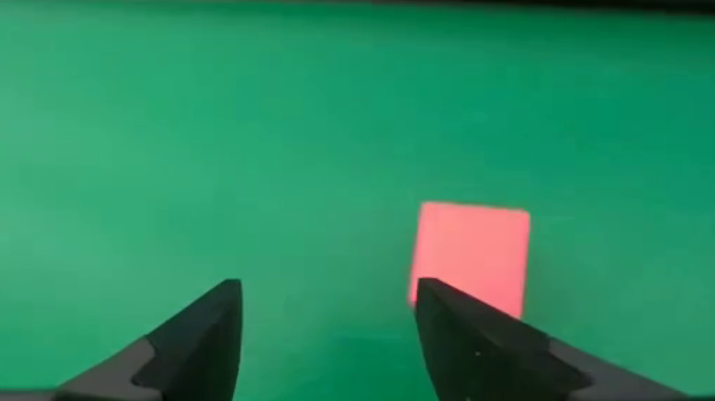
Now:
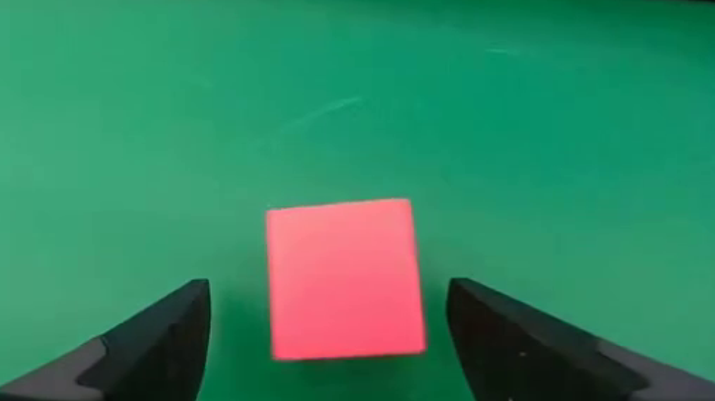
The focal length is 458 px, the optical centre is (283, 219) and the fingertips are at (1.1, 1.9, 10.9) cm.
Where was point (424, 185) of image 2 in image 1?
[540, 189]
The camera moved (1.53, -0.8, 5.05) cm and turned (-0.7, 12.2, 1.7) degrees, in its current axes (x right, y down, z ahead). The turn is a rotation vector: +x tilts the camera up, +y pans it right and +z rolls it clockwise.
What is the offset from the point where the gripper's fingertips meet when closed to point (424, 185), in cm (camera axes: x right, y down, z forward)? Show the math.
Same point in image 1: (540, 189)
Lens distortion: small
Without the rotation = (540, 189) rotated by (0.7, -12.2, -1.7) degrees = (423, 181)
Disparity in y = 181 - 185 = -4 px, too small to triangulate
Depth ≈ 12.4 cm
Right of the camera = (x - centre x) × depth / focal length = (424 - 283) × 12.4 / 458 = 3.8 cm
Down from the camera = (y - centre y) × depth / focal length = (185 - 219) × 12.4 / 458 = -0.9 cm
Offset = (right, down, depth) - fingertips = (3.8, -0.9, 12.4) - (1.1, 1.9, 10.9) = (2.7, -2.8, 1.5) cm
If I closed now, would that point be between the fingertips? no
